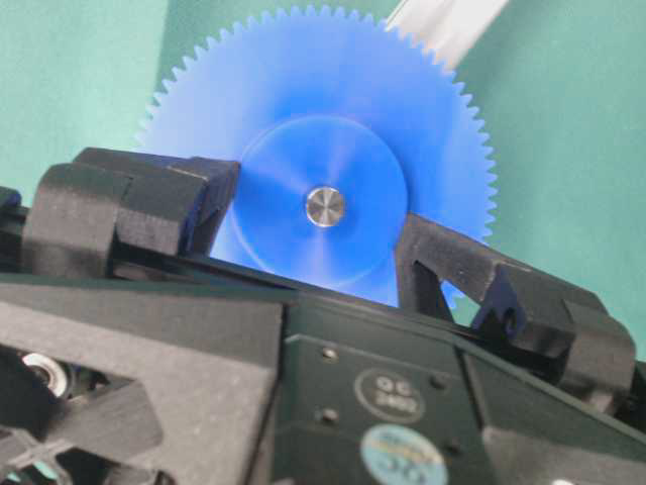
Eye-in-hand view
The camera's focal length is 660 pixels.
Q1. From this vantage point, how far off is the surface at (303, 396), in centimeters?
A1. 8.4 centimeters.

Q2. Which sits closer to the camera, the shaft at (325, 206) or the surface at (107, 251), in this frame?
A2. The surface at (107, 251).

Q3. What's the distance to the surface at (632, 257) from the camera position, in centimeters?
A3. 24.8 centimeters.

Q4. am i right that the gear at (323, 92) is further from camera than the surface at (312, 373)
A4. Yes.

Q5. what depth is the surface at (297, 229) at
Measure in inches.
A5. 7.1 inches.

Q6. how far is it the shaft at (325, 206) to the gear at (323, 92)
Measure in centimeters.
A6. 3.1 centimeters.

